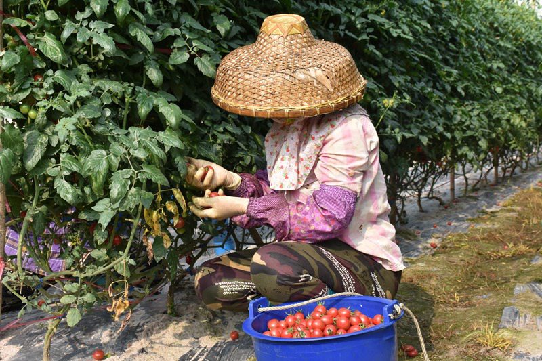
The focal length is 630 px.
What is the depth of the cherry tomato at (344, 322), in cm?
208.2
